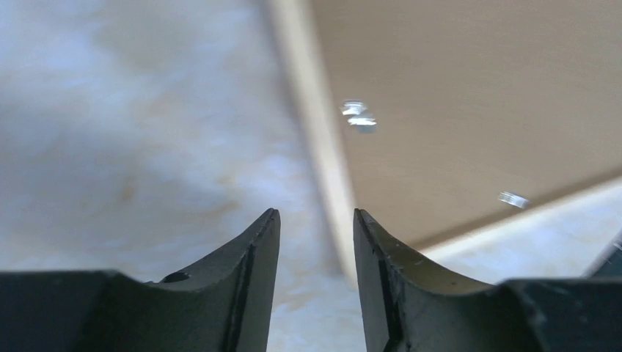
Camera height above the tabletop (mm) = 191
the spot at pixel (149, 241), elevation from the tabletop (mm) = 0
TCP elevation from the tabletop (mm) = 62
